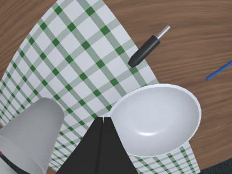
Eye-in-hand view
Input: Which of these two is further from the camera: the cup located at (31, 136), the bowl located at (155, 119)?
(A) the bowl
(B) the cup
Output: (A)
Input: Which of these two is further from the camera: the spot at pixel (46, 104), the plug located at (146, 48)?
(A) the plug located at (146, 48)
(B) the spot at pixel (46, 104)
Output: (B)
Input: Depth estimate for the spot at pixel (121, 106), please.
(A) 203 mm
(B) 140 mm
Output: (B)
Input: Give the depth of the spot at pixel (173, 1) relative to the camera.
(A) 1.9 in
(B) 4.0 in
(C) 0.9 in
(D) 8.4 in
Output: (B)
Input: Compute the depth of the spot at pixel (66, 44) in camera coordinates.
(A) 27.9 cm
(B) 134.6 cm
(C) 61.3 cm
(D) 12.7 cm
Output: (D)
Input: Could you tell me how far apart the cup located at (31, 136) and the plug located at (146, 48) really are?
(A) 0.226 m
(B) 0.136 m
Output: (B)
